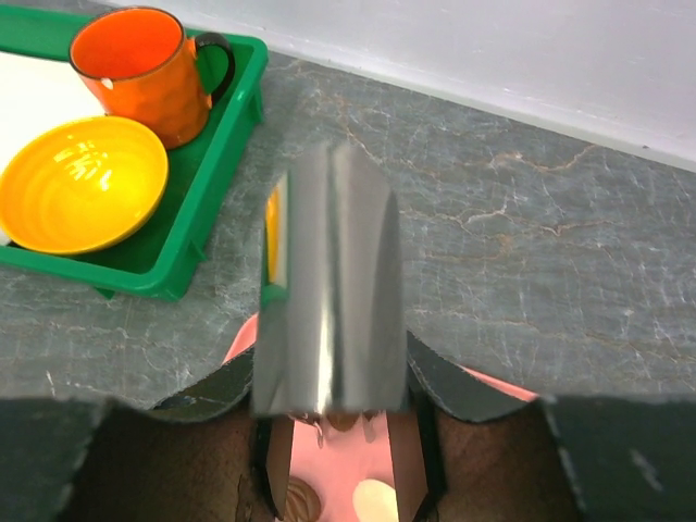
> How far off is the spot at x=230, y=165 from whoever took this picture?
approx. 0.357 meters
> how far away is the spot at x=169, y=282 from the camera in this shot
approx. 0.276 meters
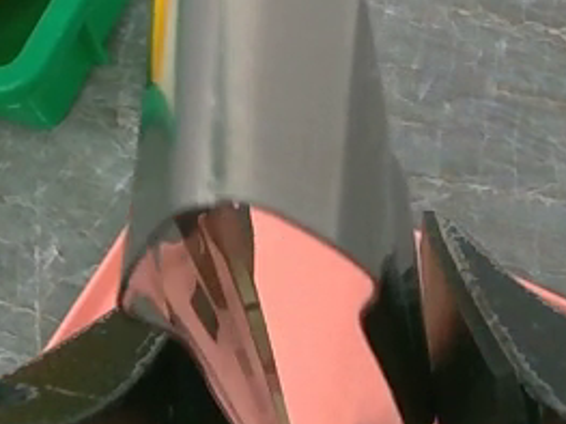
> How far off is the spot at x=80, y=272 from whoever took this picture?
approx. 0.349 meters
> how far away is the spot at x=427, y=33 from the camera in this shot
approx. 0.380 meters
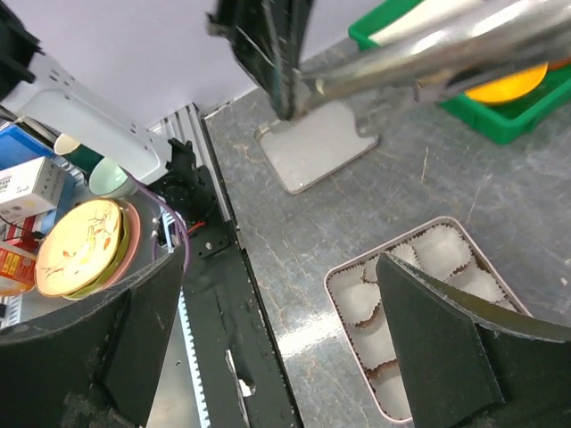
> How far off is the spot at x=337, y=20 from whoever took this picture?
approx. 0.763 meters
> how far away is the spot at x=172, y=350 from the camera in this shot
approx. 0.527 meters
